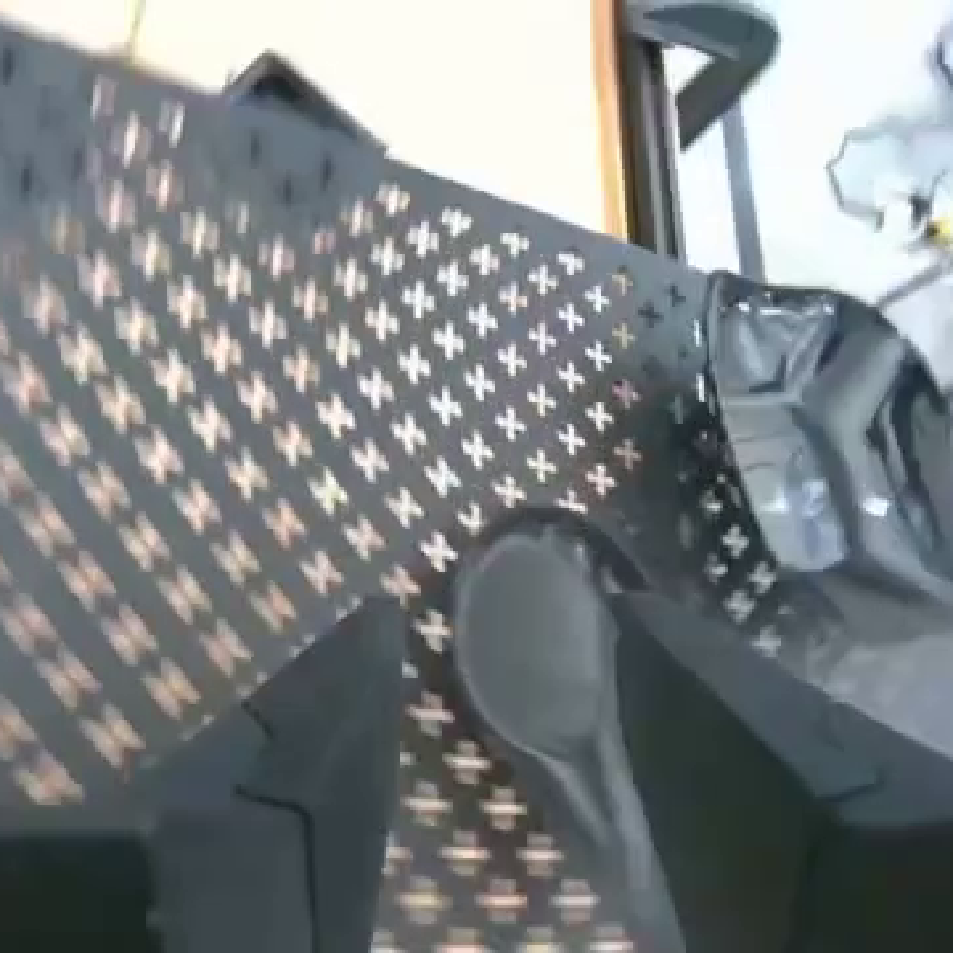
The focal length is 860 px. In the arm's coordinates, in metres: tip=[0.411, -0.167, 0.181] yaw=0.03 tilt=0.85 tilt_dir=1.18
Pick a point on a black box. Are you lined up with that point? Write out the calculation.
Black box: pixel (835, 456)
Where the gripper would land if lowered vertically: (368, 688)
Gap right in the image ≈ 0.100 m
Gap up in the image ≈ 0.053 m
Image right, in the arm's axes = (cos(yaw), sin(yaw)) = (cos(0.03), sin(0.03)) = (1.000, 0.030)
Image up, in the arm's axes = (-sin(yaw), cos(yaw)) = (-0.030, 1.000)
Move = gap right × image right + gap up × image up = 0.100 × (1.000, 0.030) + 0.053 × (-0.030, 1.000) = (0.098, 0.056) m
Target = tip + move = (0.411, -0.167) + (0.098, 0.056) = (0.509, -0.111) m
Distance to move = √(0.098² + 0.056²) = 0.113 m
Lined up (within 0.02 m)? 0.113 ≥ 0.02, so no
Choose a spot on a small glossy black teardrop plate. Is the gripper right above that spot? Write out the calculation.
Small glossy black teardrop plate: pixel (538, 649)
Where the gripper would land if lowered vertically: (368, 688)
Gap right in the image ≈ 0.036 m
Gap up in the image ≈ 0.010 m
Image right, in the arm's axes = (cos(yaw), sin(yaw)) = (cos(0.03), sin(0.03)) = (1.000, 0.030)
Image up, in the arm's axes = (-sin(yaw), cos(yaw)) = (-0.030, 1.000)
Move = gap right × image right + gap up × image up = 0.036 × (1.000, 0.030) + 0.010 × (-0.030, 1.000) = (0.036, 0.011) m
Target = tip + move = (0.411, -0.167) + (0.036, 0.011) = (0.447, -0.156) m
Distance to move = √(0.036² + 0.011²) = 0.038 m
Lined up (within 0.02 m)? 0.038 ≥ 0.02, so no
